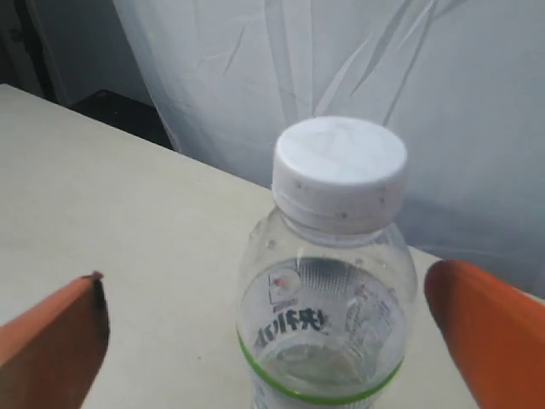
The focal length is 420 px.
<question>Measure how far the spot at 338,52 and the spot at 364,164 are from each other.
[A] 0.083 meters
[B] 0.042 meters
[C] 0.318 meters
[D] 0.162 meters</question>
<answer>[C] 0.318 meters</answer>
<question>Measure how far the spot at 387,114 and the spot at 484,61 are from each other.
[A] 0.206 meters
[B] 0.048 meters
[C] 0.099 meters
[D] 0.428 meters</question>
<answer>[C] 0.099 meters</answer>
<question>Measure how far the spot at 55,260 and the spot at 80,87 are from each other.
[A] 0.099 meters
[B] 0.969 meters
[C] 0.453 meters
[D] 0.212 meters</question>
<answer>[B] 0.969 meters</answer>
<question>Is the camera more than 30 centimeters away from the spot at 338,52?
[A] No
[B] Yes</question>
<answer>[B] Yes</answer>
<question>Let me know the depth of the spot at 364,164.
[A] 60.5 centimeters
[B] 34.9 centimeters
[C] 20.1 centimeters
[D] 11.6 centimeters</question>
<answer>[D] 11.6 centimeters</answer>
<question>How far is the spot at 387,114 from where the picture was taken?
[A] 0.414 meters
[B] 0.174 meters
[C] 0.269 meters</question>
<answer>[A] 0.414 meters</answer>
